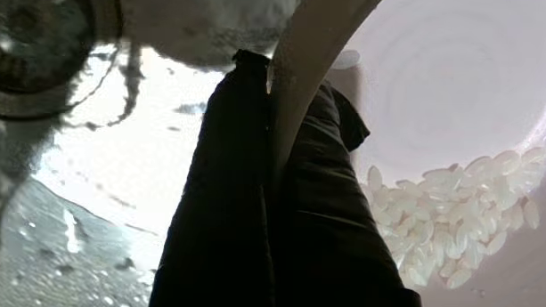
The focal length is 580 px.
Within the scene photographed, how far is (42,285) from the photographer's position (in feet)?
1.224

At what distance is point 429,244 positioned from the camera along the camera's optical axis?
0.180m

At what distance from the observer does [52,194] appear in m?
0.361

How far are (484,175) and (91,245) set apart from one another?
273 mm

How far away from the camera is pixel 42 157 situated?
0.353m

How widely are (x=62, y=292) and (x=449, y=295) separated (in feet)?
0.922

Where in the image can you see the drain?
[20, 20]

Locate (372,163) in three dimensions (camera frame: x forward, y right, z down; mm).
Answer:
(178, 29, 3)

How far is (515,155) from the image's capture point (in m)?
0.184

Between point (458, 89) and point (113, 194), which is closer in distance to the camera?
point (458, 89)

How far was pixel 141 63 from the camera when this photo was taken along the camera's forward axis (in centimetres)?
35.9

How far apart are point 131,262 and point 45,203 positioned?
0.070m

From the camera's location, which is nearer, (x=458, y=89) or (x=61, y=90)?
(x=458, y=89)

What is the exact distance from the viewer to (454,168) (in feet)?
0.603

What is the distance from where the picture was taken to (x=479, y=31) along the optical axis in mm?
167

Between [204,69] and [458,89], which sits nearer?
[458,89]

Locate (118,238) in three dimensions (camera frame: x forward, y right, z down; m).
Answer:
(0.382, -0.103, 0.057)

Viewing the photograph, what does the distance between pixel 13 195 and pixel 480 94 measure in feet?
0.948
